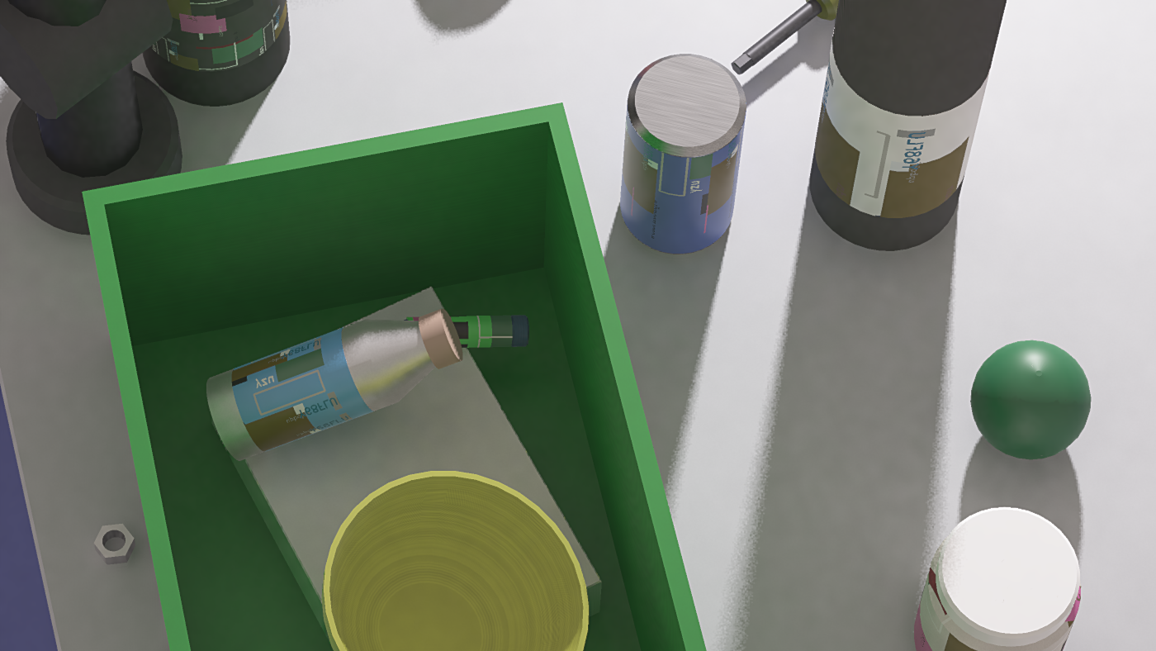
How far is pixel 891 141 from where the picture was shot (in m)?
1.994

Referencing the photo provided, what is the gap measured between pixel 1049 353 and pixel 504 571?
1.108 ft

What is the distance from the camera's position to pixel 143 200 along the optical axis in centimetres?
191.9

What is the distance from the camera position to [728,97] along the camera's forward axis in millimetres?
2008

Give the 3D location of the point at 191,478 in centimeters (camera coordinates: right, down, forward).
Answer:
(-21.6, 8.5, 202.6)

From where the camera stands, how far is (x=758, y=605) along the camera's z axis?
2.003 meters

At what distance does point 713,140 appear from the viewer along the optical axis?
1995 mm

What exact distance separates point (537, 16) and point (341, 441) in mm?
325

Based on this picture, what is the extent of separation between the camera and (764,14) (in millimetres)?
2176

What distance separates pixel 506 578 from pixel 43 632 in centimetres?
87.2

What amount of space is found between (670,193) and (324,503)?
262mm

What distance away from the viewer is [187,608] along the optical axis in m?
1.991

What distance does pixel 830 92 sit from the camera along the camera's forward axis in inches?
79.10

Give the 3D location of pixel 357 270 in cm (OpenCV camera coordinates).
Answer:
(-12.4, -3.1, 204.3)

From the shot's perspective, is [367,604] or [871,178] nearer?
[367,604]
